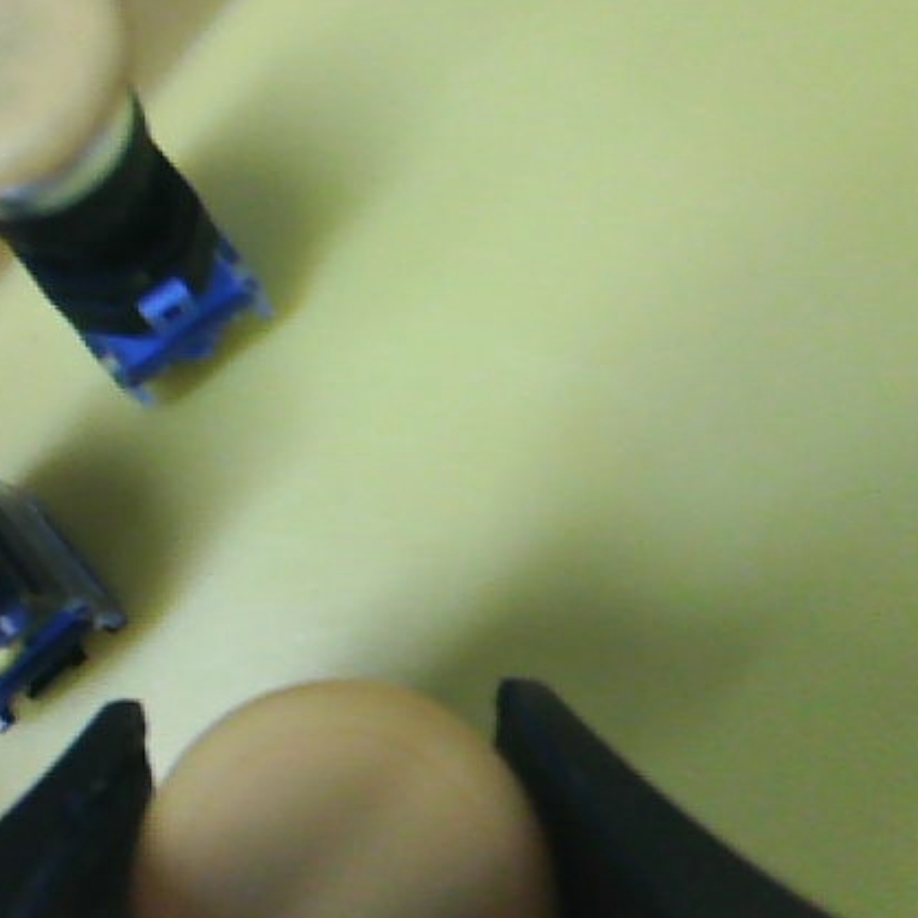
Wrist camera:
1. To place the yellow button @ (352, 844) at the yellow tray @ (627, 350), which direction across the image would it travel, left or right?
Right.
2. Does the yellow button @ (352, 844) have to move farther from or closer to the camera to get to the yellow tray @ (627, 350)?
Farther.
3. To head to the yellow button @ (352, 844), should the yellow tray @ (627, 350) move down or up in the image?
Down.
